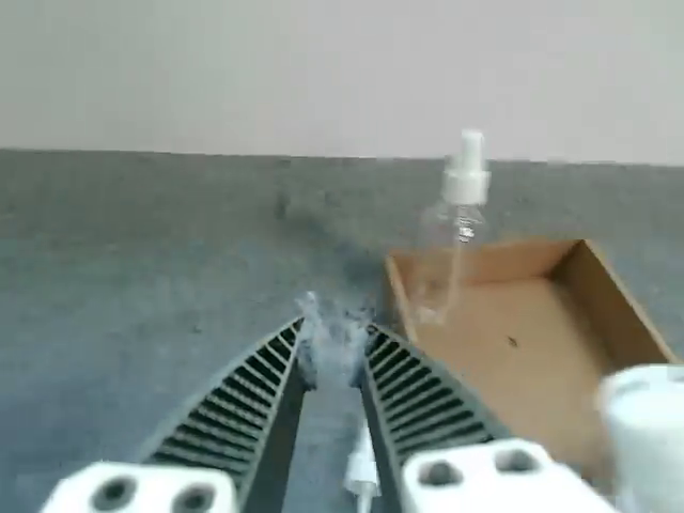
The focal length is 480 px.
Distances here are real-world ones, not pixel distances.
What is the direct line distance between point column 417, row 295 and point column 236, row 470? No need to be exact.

29 cm

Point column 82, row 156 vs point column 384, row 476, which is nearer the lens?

Point column 384, row 476

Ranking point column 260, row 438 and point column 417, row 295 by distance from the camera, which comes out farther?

Point column 417, row 295

